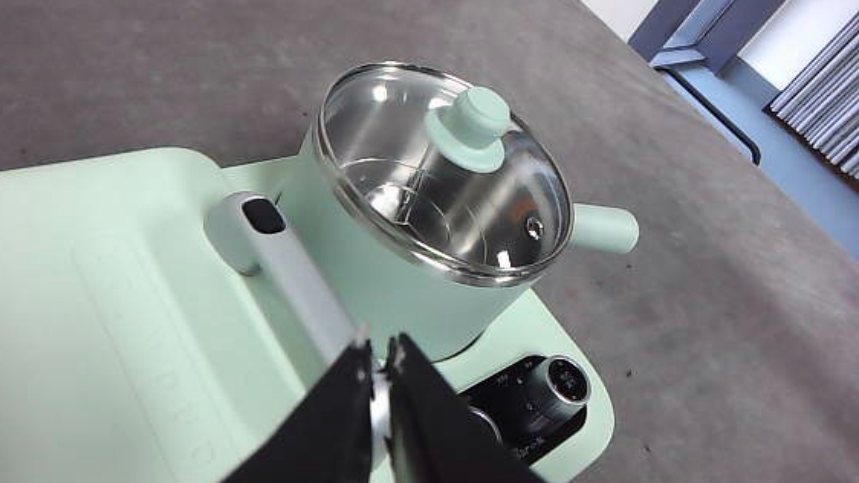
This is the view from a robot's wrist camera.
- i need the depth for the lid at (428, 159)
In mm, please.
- 382 millimeters
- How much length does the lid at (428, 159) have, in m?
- 0.150 meters
